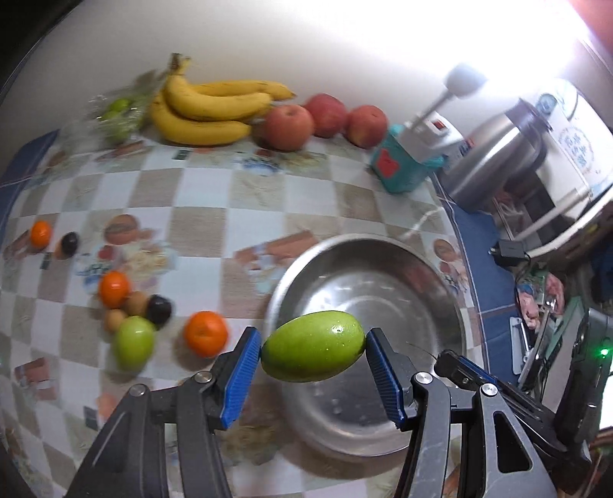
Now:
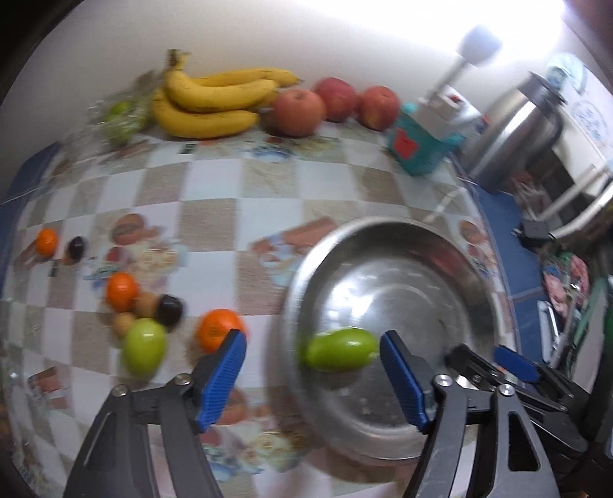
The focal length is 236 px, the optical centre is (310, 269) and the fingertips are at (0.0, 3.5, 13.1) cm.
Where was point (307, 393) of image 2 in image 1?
[285, 391]
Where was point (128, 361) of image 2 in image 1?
[118, 356]
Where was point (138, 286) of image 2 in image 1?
[129, 285]
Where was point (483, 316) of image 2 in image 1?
[451, 329]
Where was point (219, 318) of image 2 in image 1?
[204, 319]
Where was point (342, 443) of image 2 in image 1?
[317, 438]
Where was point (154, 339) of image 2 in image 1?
[144, 336]
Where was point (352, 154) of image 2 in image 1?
[337, 171]
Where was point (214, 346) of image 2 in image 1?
[199, 345]
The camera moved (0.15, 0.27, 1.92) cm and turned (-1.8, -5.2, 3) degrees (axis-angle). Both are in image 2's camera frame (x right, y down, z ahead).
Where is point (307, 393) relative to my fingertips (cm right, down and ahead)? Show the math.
Match in image 1: (285, 391)
Lens distortion: too large to triangulate
Depth: about 15.3 cm
Right of the camera: about -0.2 cm
Down from the camera: about 8.9 cm
Offset = (right, down, depth) - fingertips = (-0.2, 8.9, 15.3) - (0.0, 3.5, 13.1) = (-0.2, 5.4, 2.2) cm
Would the fingertips close on that exact spot? no
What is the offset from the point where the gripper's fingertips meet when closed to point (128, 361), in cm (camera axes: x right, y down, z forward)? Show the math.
Match in image 1: (118, 356)
Lens distortion: too large to triangulate
Depth: about 13.1 cm
Right of the camera: about -14.0 cm
Down from the camera: about 7.1 cm
Offset = (right, down, depth) - fingertips = (-14.0, 7.1, 13.1) - (0.0, 3.5, 13.1) = (-14.0, 3.6, 0.0) cm
Would the fingertips close on that exact spot? no
